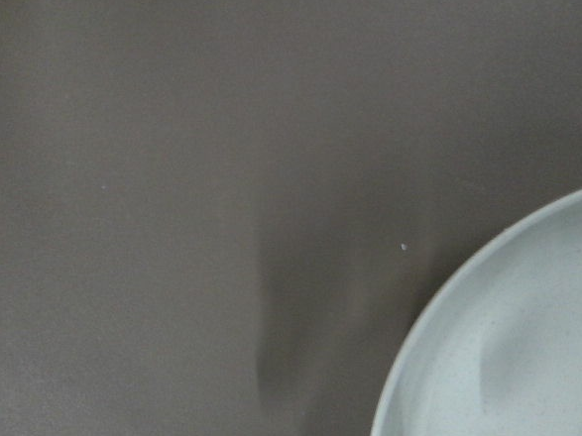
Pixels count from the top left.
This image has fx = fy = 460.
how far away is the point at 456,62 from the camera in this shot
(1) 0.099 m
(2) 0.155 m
(2) 0.155 m
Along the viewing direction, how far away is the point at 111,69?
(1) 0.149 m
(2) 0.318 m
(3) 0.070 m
(1) 0.149 m
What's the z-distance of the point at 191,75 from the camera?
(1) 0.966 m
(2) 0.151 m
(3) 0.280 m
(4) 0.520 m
(2) 0.151 m
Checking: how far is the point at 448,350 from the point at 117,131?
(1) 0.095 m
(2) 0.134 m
(2) 0.134 m
